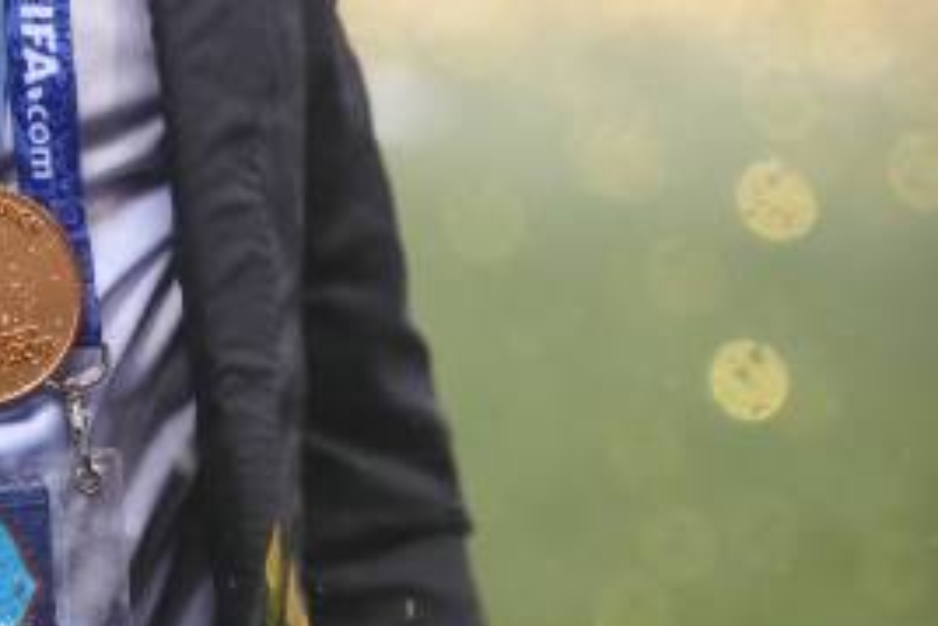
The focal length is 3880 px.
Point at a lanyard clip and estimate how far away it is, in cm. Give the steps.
Position in the image: (82, 414)
Endpoints: (82, 347), (85, 494)
Span in pixels = sqrt((85 - 82)^2 + (494 - 347)^2) = 147 px
Real span: about 3.7 cm
Depth = focal length * real span / span in pixels = 3880 * 3.7 / 147 = 97.7 cm
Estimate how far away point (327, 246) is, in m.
1.065
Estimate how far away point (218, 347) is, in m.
0.977
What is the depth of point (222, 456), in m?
0.980
